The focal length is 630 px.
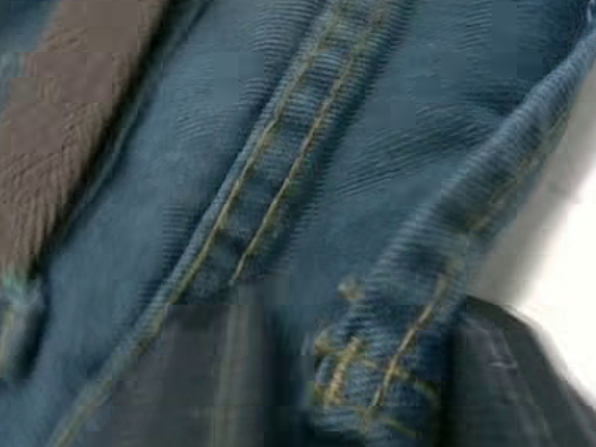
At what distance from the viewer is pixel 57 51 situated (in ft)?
0.41

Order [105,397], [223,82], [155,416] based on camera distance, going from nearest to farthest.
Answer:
[155,416]
[105,397]
[223,82]

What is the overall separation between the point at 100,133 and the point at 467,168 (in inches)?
2.53

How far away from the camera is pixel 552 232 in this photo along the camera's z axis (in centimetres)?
10.0

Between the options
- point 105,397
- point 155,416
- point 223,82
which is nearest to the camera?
point 155,416

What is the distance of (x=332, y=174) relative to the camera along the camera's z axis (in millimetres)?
101

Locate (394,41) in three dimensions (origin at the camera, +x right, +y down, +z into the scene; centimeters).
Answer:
(1.6, -3.1, 10.9)

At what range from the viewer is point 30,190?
110mm

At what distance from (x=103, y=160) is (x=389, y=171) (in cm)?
5.1

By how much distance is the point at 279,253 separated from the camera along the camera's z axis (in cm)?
9.7

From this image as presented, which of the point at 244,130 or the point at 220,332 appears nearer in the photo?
the point at 220,332

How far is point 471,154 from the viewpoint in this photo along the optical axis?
0.09 m

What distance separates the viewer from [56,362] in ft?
0.31

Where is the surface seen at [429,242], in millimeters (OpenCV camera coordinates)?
(17, 3, 83)

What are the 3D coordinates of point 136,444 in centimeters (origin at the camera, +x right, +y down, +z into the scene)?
(-1.6, 2.1, 5.9)

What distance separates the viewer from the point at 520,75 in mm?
100

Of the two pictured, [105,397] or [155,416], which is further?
[105,397]

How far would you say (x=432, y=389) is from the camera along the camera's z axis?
0.08 meters

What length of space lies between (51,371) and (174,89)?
5.3 centimetres

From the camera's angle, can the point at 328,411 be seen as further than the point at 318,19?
No

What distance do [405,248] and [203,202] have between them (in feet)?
0.11

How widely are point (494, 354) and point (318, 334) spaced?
2.3 cm
